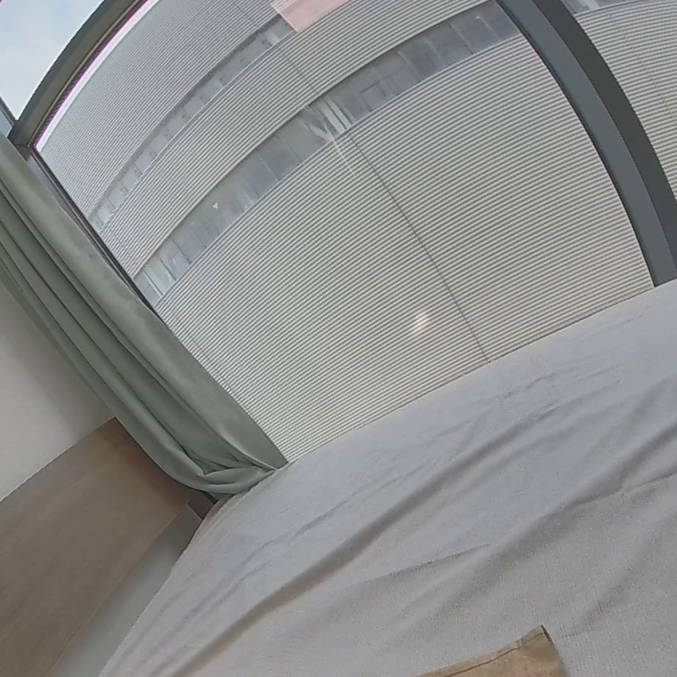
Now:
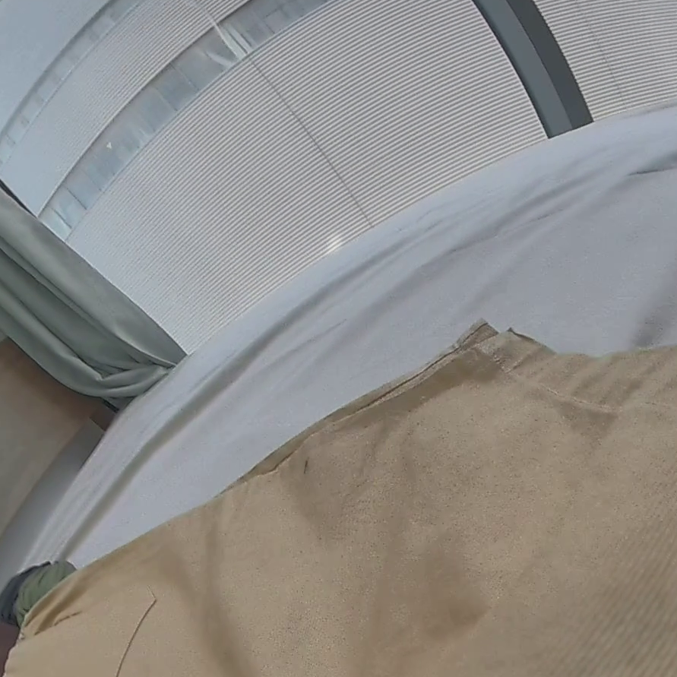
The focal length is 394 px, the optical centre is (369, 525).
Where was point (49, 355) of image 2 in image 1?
[154, 445]
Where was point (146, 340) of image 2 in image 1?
[248, 443]
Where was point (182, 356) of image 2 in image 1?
[282, 463]
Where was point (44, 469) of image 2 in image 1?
[140, 555]
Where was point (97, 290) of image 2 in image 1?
[206, 391]
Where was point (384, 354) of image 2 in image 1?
[509, 645]
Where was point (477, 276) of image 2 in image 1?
[599, 567]
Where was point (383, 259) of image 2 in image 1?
[498, 454]
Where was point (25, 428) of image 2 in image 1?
[126, 512]
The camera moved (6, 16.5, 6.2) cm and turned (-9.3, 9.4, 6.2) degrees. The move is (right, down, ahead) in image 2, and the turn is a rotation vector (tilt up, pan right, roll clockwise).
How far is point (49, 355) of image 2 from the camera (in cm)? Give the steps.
In image 1: (154, 445)
Lens distortion: too large to triangulate
Depth ≈ 92.9 cm
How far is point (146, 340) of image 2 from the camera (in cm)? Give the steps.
In image 1: (248, 443)
Lens distortion: too large to triangulate
Depth ≈ 105.7 cm
